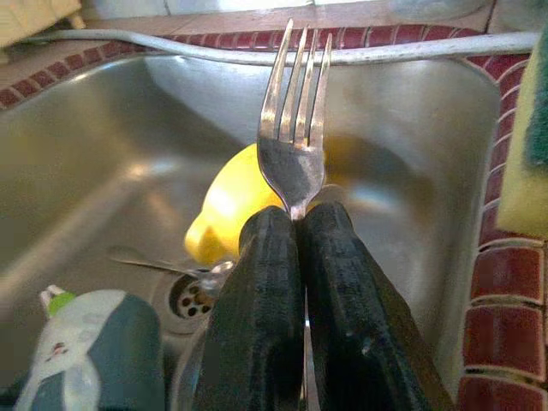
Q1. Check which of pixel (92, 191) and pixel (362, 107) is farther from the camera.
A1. pixel (92, 191)

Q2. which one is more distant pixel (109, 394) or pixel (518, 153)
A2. pixel (109, 394)

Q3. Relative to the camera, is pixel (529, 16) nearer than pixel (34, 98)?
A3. yep

